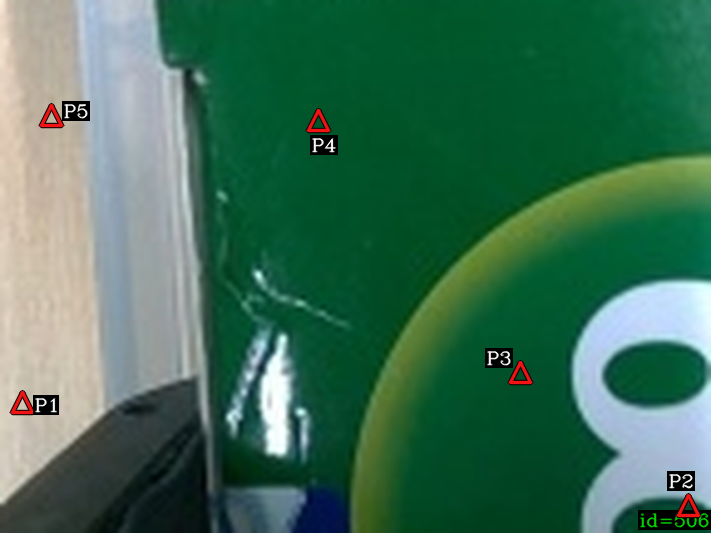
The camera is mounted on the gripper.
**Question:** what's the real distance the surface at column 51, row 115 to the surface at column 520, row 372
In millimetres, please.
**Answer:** 159 mm

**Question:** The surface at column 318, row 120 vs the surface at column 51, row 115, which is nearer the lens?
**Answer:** the surface at column 318, row 120

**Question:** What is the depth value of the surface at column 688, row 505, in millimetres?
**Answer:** 71 mm

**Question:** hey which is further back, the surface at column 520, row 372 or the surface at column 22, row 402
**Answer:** the surface at column 22, row 402

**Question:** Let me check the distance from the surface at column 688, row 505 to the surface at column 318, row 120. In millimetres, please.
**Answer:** 37 mm

